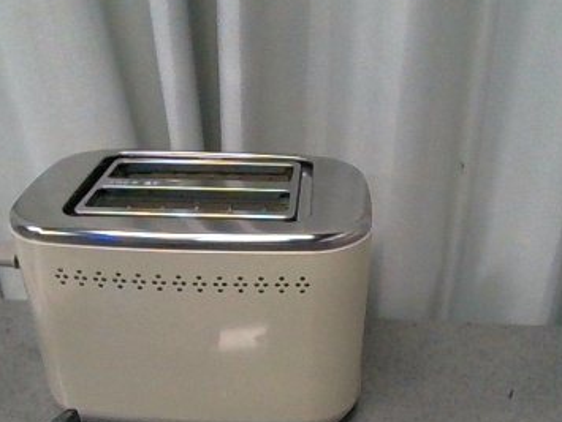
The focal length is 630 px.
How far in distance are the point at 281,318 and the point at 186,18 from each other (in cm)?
28.6

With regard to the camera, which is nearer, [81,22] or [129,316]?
[129,316]

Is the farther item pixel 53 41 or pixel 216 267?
pixel 53 41

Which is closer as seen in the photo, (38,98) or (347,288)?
(347,288)

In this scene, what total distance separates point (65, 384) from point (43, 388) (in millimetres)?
86

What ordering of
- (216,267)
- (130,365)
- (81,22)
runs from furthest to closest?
(81,22), (130,365), (216,267)

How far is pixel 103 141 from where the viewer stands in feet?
1.92

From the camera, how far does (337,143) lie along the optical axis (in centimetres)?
61.4

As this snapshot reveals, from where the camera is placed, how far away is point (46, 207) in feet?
1.40

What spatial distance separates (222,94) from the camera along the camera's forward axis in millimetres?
580

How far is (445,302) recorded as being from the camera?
0.68 m

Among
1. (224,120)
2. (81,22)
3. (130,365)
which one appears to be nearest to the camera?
(130,365)

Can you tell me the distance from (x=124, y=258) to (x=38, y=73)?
239 mm

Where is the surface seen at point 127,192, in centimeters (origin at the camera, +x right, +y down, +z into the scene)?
(-11.1, -1.3, 46.0)

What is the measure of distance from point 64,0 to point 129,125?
0.385 ft

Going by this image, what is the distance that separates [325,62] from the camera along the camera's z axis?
58.8cm

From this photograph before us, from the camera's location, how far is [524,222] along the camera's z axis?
1.961ft

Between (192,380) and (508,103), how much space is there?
14.44 inches

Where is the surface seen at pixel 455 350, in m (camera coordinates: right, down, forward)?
(0.165, 0.132, 0.586)

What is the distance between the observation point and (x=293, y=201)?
1.440 ft

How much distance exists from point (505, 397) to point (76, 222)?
37.5 cm

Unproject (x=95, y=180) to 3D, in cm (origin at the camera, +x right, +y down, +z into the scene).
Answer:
(-14.0, -2.2, 48.0)

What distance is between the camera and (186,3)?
1.825ft
